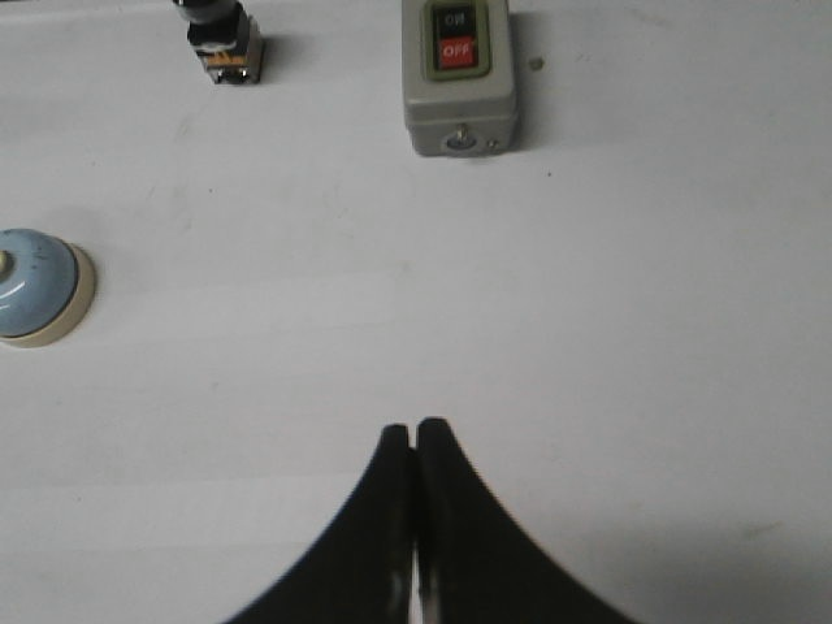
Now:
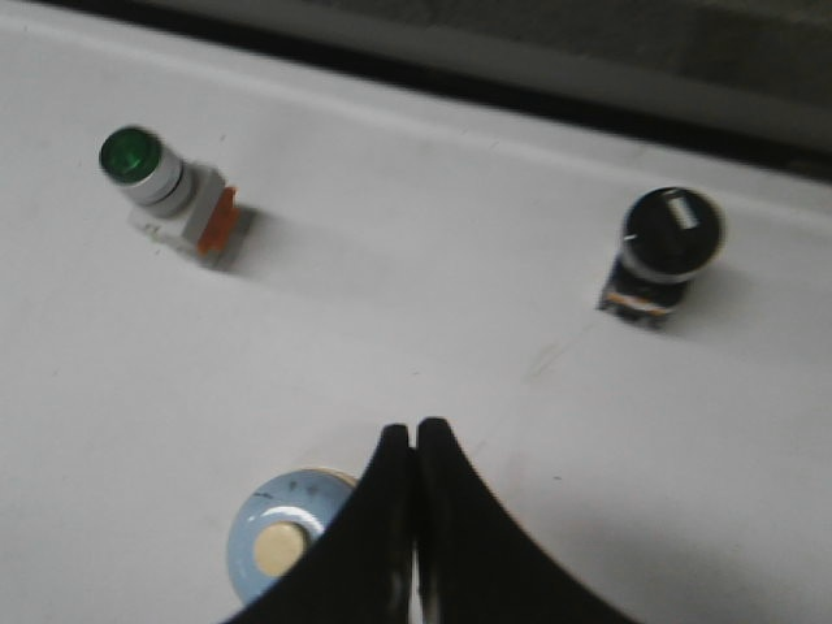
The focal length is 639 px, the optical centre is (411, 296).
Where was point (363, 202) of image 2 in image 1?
[32, 69]
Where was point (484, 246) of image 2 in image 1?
[129, 69]
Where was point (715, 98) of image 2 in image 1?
out of view
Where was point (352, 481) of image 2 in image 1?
[54, 241]
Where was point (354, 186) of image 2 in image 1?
[23, 61]
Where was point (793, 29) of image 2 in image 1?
out of view
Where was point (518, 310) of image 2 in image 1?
[161, 101]
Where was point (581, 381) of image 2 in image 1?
[214, 130]
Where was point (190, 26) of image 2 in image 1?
out of view
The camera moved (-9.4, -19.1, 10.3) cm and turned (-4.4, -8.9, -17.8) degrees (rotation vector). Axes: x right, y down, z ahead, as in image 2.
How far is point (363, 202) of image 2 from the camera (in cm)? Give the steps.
In image 1: (32, 69)
Lens distortion: small
Corrected for the turn = (32, 69) rotated by (4.4, 8.9, 17.8) degrees = (233, -58)
Shift in y = -58 − 202 = -260 px
Pixels from centre = -58 − 296 = -354 px
Depth = (focal length × move down − pixels from centre × move ahead) ÷ shift = (639 × (-19.1) − (-354) × 10.3) ÷ (-260) = (-12204.9 − (-3646.2)) ÷ (-260) = -8558.7 ÷ (-260) = 32.9 cm
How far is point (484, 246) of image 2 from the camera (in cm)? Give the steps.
In image 1: (129, 69)
Lens distortion: small
Corrected for the turn = (129, 69) rotated by (4.4, 8.9, 17.8) degrees = (319, -36)
Shift in y = -36 − 246 = -282 px
Pixels from centre = -36 − 296 = -332 px
Depth = (focal length × move down − pixels from centre × move ahead) ÷ shift = (639 × (-19.1) − (-332) × 10.3) ÷ (-282) = (-12204.9 − (-3419.6)) ÷ (-282) = -8785.3 ÷ (-282) = 31.2 cm
